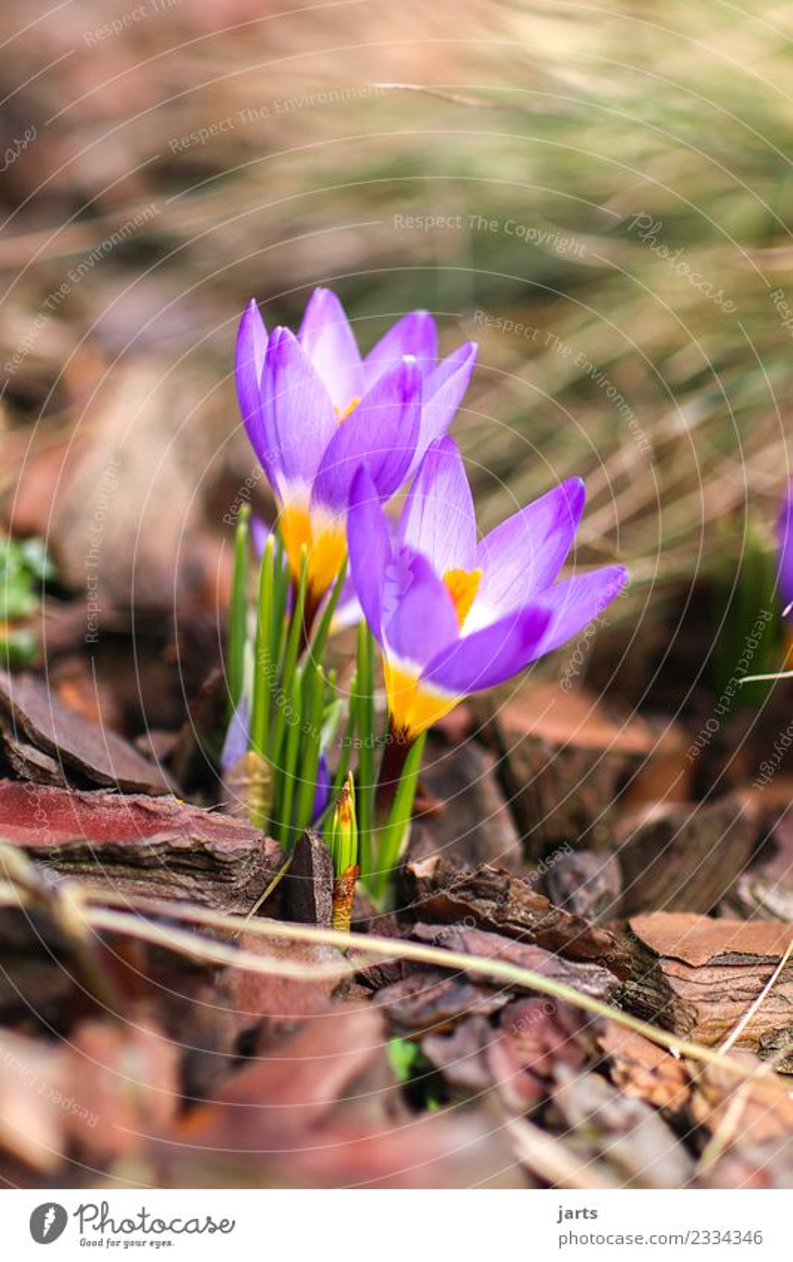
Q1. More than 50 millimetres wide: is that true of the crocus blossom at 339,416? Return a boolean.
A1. false

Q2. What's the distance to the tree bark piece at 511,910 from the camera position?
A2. 26.4 centimetres

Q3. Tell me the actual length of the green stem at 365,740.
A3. 4.0 centimetres

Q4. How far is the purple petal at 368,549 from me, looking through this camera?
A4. 24.2 centimetres

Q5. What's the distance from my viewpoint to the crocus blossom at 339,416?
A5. 27.5 centimetres

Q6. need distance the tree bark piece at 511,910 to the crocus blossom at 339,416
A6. 8.0 centimetres

